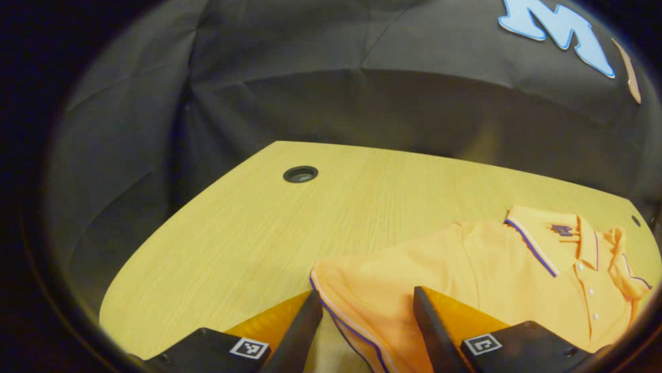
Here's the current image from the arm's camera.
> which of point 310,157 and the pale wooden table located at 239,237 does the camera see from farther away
Point 310,157.
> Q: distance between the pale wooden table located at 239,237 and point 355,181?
18.4 centimeters.
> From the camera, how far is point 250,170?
36.9 centimeters.
